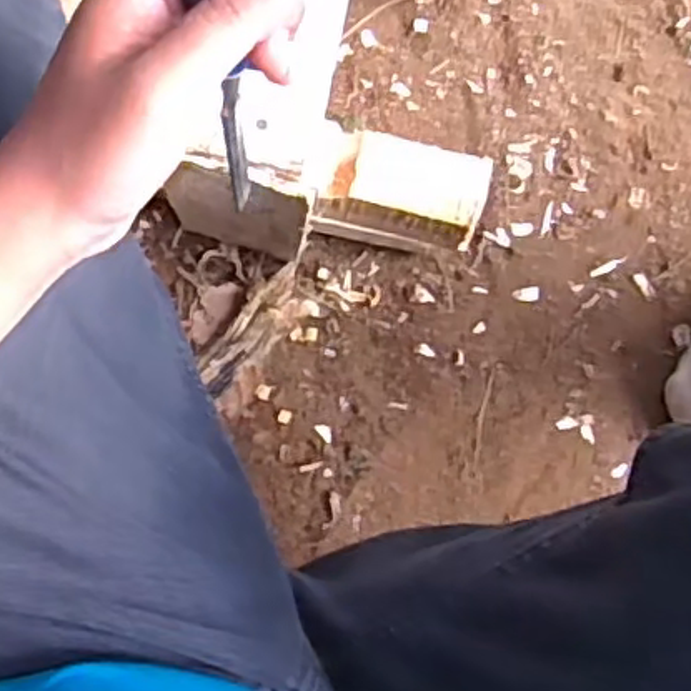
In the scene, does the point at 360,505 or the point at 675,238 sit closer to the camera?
the point at 360,505

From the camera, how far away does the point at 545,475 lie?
0.692m

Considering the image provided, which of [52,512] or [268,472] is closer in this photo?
[52,512]

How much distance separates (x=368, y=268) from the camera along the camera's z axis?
699 mm

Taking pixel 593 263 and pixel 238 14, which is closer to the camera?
pixel 238 14

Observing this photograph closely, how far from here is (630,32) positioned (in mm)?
822

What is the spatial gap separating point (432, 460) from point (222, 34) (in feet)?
1.511

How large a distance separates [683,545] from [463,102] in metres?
0.501

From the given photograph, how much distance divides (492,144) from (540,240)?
3.40 inches

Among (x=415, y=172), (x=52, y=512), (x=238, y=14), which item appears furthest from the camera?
(x=415, y=172)

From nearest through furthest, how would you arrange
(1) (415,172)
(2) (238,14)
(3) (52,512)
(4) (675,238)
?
(2) (238,14) → (3) (52,512) → (1) (415,172) → (4) (675,238)

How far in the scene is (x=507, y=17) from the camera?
77.7 centimetres

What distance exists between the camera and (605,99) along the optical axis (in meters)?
0.778

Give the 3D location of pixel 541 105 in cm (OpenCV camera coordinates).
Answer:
(16.1, -19.8, 76.2)

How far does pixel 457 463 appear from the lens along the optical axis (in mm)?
686

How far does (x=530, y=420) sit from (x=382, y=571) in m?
0.250

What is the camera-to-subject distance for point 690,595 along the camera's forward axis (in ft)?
1.005

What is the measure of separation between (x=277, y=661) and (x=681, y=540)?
0.572 ft

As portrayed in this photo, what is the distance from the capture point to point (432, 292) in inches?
27.68

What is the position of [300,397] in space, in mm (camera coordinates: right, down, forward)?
(-33, 36, 679)

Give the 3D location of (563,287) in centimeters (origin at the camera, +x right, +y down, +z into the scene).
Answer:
(16.5, -4.6, 72.1)

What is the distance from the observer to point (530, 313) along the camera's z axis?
0.715m

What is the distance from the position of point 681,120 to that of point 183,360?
52.0 cm
